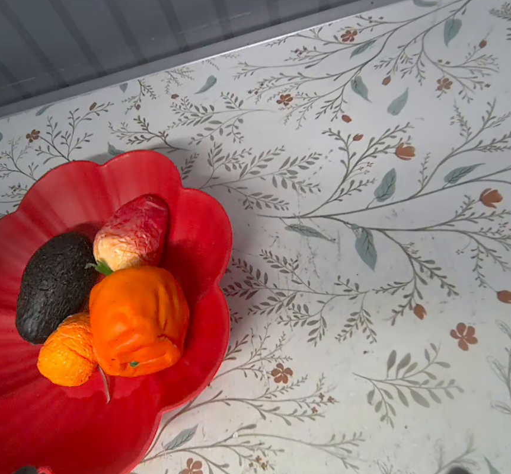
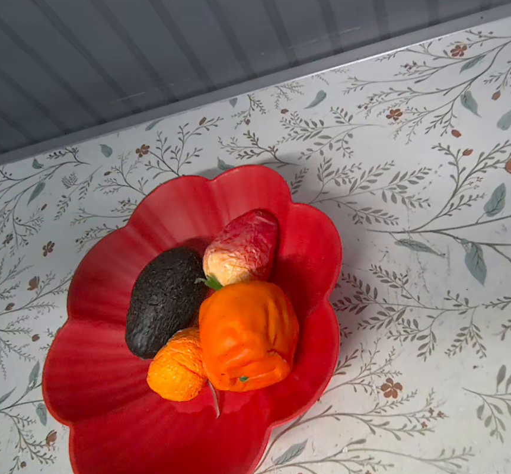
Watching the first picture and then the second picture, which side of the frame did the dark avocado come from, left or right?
left

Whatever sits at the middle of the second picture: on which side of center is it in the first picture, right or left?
left

